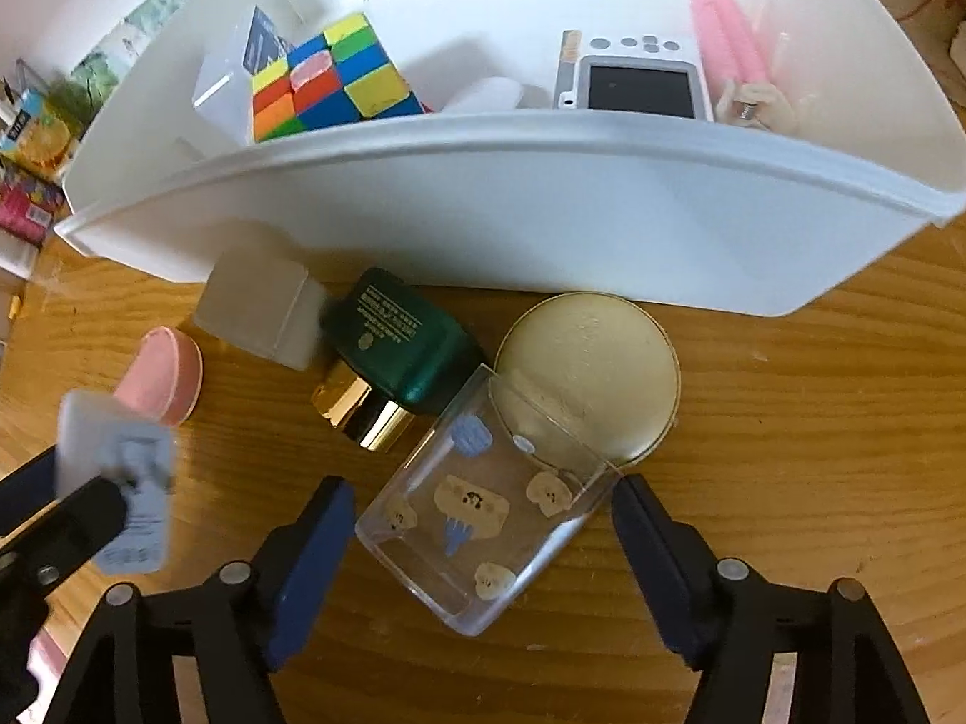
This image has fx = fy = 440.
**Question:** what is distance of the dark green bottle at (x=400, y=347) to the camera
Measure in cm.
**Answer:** 10.9 cm

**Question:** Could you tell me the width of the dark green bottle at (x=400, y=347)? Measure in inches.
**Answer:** 1.7 in

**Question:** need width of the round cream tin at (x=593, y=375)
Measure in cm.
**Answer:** 5.2 cm

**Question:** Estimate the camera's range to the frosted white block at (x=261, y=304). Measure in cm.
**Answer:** 10.1 cm

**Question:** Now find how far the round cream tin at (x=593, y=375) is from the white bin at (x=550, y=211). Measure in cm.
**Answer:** 4.8 cm

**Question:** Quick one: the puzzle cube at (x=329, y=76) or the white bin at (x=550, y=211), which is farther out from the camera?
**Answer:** the puzzle cube

